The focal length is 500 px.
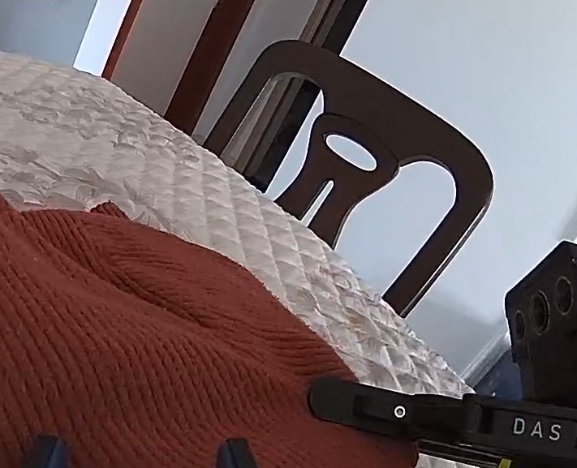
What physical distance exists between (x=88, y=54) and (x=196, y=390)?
2318 mm

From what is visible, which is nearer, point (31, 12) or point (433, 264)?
point (433, 264)

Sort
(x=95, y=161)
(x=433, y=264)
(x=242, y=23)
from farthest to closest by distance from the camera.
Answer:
(x=242, y=23) > (x=433, y=264) > (x=95, y=161)

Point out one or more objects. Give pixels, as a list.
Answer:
- knit garment [65, 330]

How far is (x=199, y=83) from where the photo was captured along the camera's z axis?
2.90 m

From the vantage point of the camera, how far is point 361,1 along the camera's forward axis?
262.3 cm

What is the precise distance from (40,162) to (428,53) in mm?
1318

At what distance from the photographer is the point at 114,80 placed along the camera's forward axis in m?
2.41

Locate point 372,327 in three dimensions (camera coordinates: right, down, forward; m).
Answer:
(0.066, 0.068, 0.377)

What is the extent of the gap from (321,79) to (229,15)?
2.38 meters

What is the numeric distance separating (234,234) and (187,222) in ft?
0.14

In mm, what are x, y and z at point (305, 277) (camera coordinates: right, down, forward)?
(13, 33, 382)

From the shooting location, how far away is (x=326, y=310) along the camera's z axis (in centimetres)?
35.5

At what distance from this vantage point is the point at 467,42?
1331mm

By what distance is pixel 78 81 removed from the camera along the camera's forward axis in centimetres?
54.8

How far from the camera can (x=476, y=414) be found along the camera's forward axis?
165 millimetres

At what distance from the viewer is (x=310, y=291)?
37.0cm

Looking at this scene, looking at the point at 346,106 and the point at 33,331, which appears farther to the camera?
the point at 346,106
